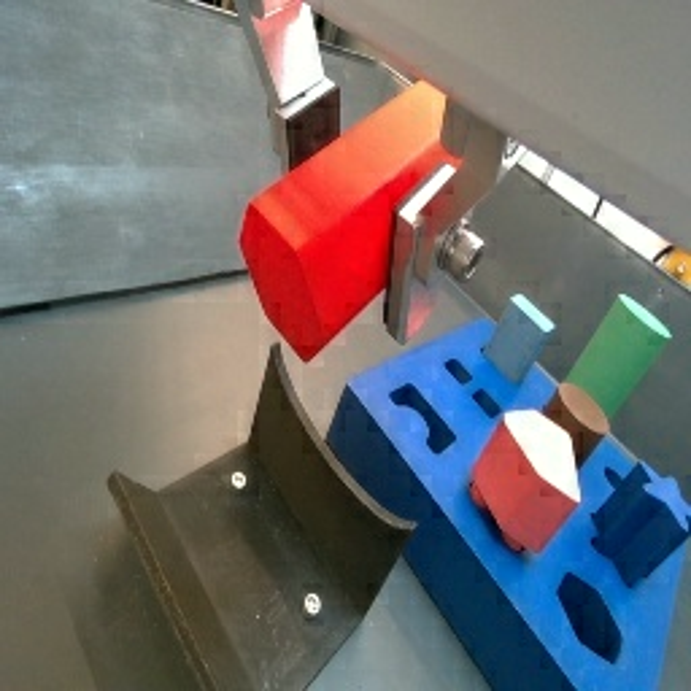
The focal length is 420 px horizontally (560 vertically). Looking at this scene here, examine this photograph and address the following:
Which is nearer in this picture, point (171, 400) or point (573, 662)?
point (573, 662)

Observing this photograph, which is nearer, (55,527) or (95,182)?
(55,527)

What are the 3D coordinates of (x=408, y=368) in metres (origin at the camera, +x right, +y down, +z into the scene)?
(0.059, 0.015, 0.354)

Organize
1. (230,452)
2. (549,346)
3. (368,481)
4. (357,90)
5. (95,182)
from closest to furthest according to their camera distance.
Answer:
(230,452)
(368,481)
(95,182)
(549,346)
(357,90)

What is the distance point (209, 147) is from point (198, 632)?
1.127ft

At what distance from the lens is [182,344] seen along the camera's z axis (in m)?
0.348

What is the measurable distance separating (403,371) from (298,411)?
0.117 metres

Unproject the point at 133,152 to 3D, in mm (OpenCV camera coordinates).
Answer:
(-179, -127, 367)

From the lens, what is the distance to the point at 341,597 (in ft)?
0.839

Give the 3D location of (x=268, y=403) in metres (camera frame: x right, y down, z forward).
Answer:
(-0.046, 0.029, 0.280)

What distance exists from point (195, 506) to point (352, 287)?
18.8 cm

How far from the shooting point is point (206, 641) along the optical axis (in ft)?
0.640

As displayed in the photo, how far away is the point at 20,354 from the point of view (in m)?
0.286

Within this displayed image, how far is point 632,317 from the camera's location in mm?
325

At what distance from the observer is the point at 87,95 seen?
346mm

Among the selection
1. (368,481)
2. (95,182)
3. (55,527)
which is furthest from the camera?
(95,182)

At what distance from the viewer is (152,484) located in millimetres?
264

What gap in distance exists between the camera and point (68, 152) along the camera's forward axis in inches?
13.08

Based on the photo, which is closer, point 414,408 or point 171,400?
point 171,400

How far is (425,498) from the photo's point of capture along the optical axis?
0.278 meters

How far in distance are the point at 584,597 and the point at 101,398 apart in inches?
13.49

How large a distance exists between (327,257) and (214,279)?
0.334 metres

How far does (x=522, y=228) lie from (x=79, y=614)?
0.567 m
